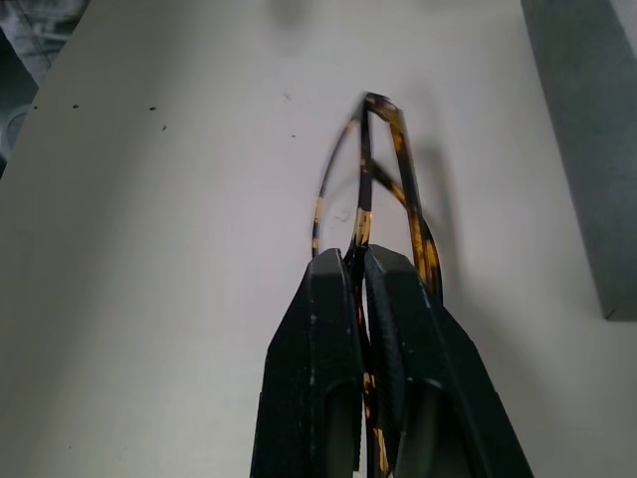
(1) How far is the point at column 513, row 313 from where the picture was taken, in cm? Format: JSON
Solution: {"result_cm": 13}
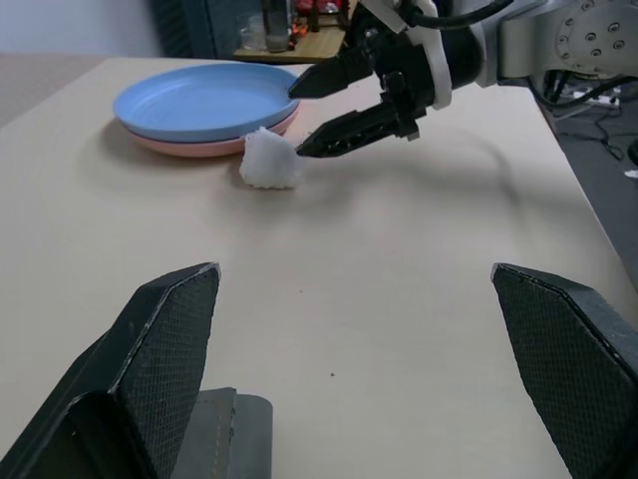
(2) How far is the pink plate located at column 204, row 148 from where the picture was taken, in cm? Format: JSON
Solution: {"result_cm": 35}
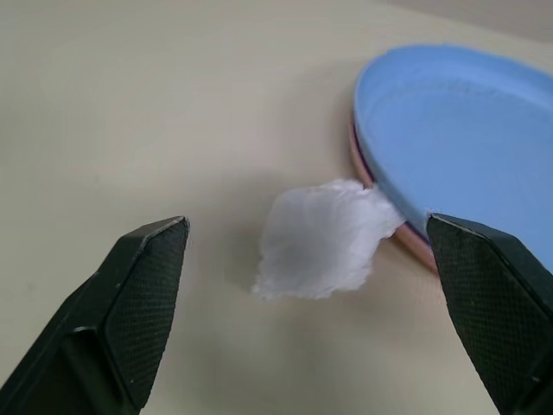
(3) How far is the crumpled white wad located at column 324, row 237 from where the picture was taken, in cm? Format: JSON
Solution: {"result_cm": 14}
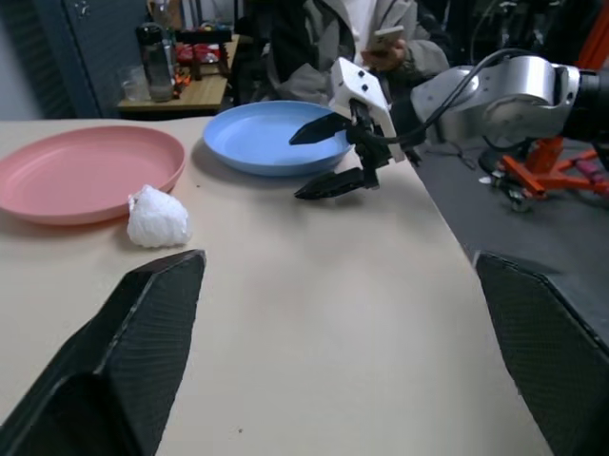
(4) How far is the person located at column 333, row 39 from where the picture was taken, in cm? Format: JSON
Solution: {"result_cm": 92}
